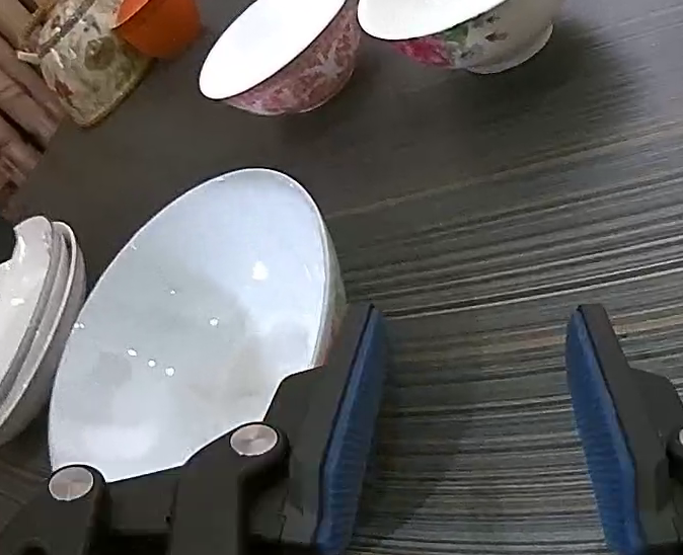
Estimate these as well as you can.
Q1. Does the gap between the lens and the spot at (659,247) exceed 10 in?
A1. nope

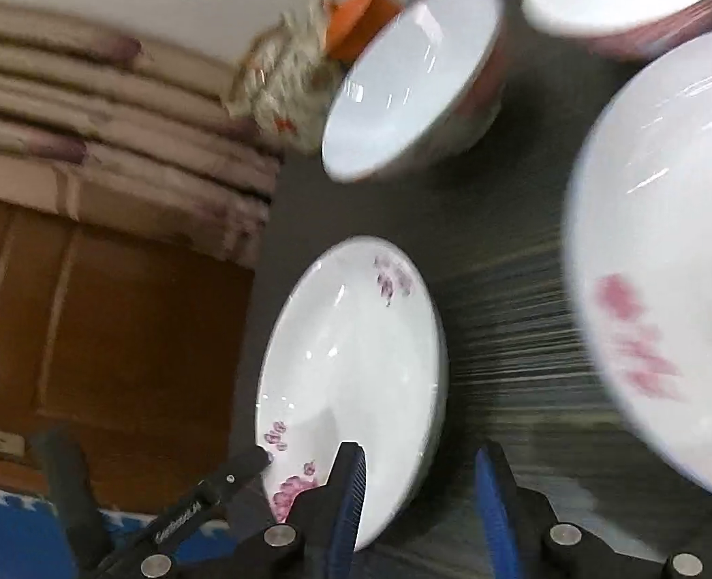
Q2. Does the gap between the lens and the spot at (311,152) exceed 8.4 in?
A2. yep

